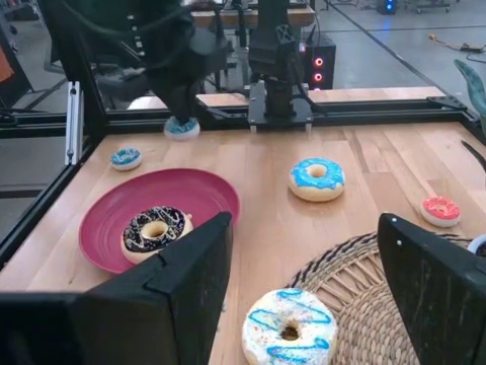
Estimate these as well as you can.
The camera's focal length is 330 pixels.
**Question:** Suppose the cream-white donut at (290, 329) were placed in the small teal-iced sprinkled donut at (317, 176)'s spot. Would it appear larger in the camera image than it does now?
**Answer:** no

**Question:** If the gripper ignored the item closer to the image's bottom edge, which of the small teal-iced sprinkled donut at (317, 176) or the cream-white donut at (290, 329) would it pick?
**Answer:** the small teal-iced sprinkled donut

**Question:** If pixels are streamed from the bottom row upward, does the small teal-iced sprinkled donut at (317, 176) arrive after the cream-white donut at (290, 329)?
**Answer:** yes

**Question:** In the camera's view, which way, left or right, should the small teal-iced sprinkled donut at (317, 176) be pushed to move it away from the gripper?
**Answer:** right

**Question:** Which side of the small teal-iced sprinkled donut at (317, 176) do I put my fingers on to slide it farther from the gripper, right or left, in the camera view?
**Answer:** left

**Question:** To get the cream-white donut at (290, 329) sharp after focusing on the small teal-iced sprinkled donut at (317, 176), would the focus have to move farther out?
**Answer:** no

